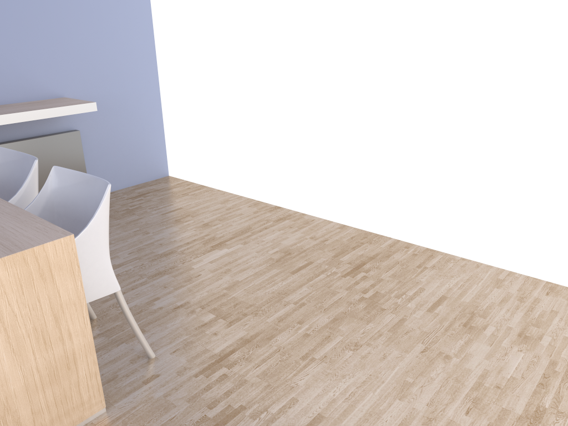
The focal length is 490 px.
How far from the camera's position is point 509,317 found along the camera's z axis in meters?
2.36

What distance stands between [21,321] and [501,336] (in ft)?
6.34

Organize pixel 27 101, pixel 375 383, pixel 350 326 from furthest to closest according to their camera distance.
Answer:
pixel 27 101
pixel 350 326
pixel 375 383

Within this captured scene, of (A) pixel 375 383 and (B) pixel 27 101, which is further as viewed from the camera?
(B) pixel 27 101

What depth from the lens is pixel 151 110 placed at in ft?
14.5

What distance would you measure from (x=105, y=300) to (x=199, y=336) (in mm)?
635

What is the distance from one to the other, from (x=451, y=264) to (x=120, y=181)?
288cm

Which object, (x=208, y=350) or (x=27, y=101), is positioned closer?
(x=208, y=350)

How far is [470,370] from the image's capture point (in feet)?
6.58

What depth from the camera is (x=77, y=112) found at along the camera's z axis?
342cm

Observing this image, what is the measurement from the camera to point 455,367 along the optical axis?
2026mm

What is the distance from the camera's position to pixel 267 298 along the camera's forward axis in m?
2.57

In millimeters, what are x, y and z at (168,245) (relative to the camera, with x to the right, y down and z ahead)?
(-755, 212, 3211)

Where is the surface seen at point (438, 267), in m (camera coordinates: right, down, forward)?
(0.90, 0.32, 2.85)

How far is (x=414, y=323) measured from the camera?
2326 millimetres

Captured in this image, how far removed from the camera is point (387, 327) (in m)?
2.30

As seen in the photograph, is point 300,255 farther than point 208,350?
Yes

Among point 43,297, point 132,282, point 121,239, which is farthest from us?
point 121,239

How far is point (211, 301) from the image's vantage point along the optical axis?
2547 mm

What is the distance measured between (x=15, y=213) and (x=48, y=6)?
246 cm

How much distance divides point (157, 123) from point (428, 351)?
3274 mm

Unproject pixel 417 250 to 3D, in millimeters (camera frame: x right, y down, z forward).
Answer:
(835, 237, 3066)

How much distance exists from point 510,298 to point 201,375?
5.25 ft
